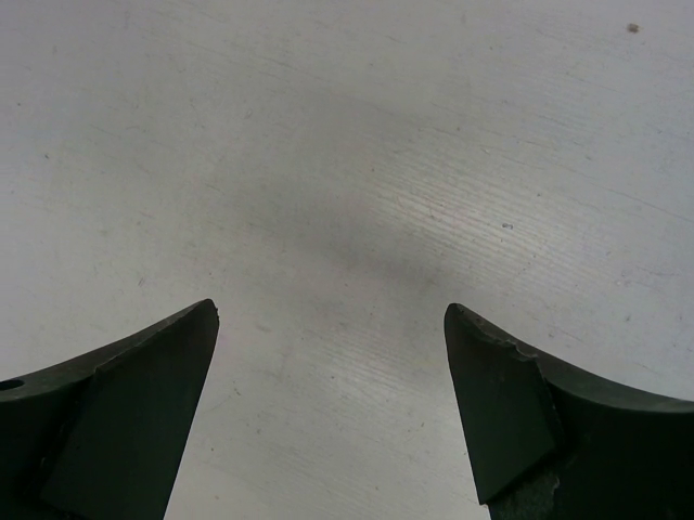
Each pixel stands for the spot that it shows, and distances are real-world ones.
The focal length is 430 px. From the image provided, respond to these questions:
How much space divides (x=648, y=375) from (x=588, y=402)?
10.32 inches

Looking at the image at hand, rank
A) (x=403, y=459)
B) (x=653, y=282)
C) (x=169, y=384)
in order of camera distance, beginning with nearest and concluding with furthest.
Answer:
(x=169, y=384), (x=653, y=282), (x=403, y=459)

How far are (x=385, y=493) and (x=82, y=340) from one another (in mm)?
263

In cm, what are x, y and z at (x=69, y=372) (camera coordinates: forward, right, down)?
(8.3, -5.5, 2.1)

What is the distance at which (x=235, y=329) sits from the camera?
1.032 ft

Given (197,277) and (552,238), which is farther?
(197,277)

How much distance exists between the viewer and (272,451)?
1.039ft

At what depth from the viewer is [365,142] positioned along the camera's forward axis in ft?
0.95

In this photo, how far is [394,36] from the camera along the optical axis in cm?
28.3

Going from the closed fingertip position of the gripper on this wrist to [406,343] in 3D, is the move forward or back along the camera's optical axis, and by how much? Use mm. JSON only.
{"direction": "forward", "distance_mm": 146}

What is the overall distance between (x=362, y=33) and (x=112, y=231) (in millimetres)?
236

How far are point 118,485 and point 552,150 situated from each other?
0.28 metres

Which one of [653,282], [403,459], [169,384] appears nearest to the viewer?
[169,384]

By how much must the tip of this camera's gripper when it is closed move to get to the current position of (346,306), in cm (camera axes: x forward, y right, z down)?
(15.1, 0.6, 1.1)

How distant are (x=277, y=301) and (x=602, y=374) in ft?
0.74

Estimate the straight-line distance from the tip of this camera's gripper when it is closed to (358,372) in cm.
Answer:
16.4

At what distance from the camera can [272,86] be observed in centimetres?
29.8

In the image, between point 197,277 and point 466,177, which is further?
point 197,277

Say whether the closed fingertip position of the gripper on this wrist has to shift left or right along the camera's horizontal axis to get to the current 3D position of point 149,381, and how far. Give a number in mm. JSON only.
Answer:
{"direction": "left", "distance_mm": 40}

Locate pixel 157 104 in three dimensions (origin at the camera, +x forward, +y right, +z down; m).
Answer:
(0.313, -0.141, -0.121)

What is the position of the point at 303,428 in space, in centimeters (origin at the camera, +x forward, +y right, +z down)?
(31.1, -3.3, 11.9)

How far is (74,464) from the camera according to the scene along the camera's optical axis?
0.239 feet

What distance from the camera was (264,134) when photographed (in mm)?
302

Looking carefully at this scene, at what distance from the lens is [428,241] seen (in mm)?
288

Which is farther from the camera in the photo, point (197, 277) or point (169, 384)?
point (197, 277)

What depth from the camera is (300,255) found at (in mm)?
303

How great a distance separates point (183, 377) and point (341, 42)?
0.25 m
